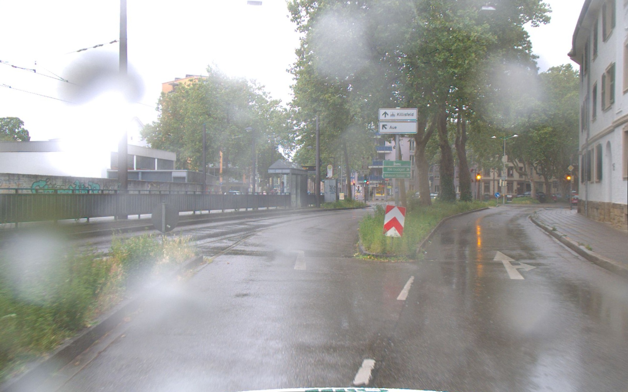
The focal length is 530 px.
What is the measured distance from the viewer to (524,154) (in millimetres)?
74674

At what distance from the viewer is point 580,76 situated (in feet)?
114

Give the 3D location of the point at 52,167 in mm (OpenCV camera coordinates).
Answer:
(-21302, -1918, 42202)

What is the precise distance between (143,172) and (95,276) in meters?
37.0

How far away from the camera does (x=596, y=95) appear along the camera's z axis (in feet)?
84.8

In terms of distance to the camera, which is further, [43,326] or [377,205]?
[377,205]

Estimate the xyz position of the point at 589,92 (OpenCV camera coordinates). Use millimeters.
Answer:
(14354, -5069, 27993)

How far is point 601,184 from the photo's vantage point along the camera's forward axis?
2449cm

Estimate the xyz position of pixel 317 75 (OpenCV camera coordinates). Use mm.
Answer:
(-66, -4729, 22370)

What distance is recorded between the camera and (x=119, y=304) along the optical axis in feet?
20.6

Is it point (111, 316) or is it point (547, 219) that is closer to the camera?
point (111, 316)

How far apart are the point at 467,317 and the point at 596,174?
658 inches

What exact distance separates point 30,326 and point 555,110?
256 feet

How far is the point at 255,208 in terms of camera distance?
29965 millimetres

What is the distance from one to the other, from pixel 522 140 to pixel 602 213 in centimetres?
5262

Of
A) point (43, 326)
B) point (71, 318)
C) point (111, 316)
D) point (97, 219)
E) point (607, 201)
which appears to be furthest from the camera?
point (607, 201)

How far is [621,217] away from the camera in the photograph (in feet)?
64.0

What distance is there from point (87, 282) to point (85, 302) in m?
0.74

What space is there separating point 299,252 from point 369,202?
2200mm

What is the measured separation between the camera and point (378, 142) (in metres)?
18.9

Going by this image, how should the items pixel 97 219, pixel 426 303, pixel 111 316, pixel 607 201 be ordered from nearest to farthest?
pixel 111 316 → pixel 426 303 → pixel 97 219 → pixel 607 201

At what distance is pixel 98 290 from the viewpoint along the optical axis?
19.0ft

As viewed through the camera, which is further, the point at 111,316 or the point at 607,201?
the point at 607,201
